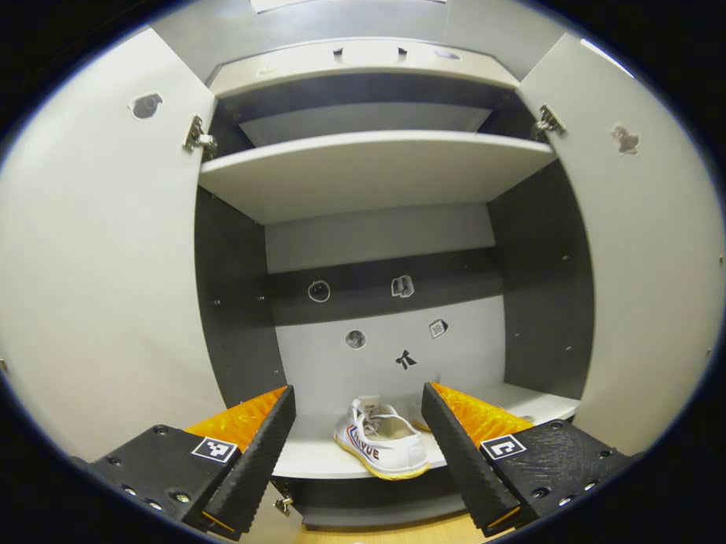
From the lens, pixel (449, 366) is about 496 millimetres away.
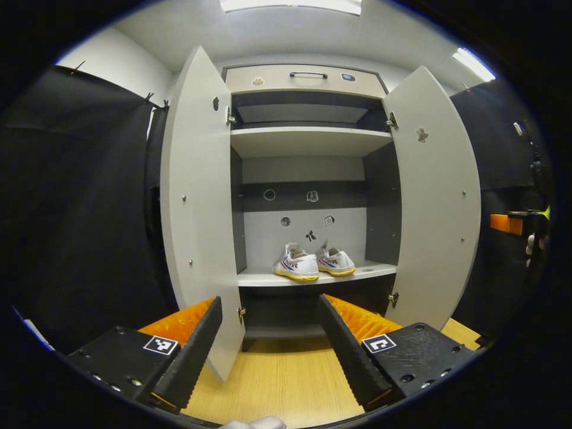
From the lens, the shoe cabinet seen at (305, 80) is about 451 millimetres away.
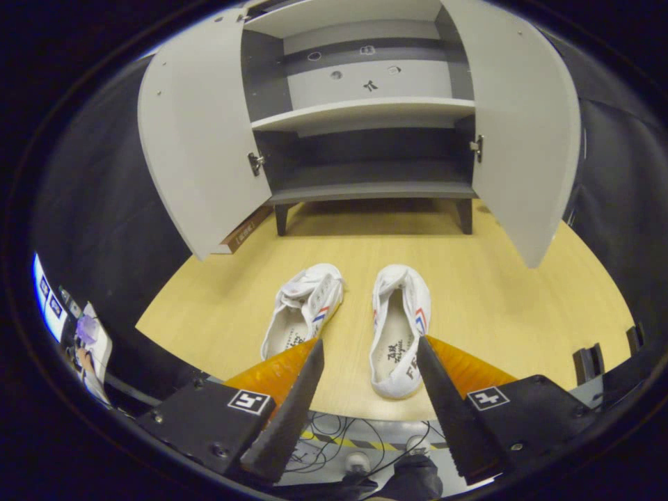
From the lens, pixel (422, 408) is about 222 millimetres away.
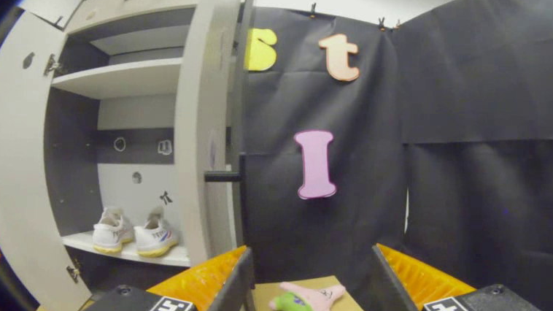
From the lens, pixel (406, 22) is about 766 millimetres away.
